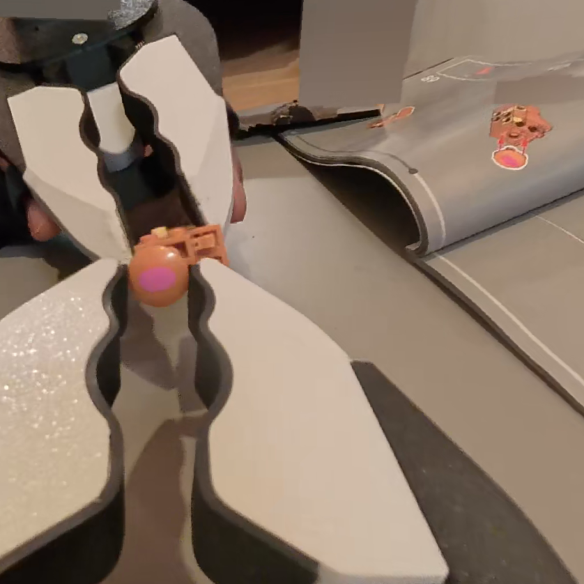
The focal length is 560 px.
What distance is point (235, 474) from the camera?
0.244 feet

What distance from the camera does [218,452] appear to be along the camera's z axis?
77 mm

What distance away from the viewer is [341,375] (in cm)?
9.6

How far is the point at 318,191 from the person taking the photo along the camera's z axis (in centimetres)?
31.0

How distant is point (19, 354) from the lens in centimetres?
8.7

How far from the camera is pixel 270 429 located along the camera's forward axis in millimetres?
83

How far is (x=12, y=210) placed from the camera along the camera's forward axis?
0.293 meters

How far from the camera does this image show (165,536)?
0.175 m

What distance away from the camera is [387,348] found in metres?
0.224
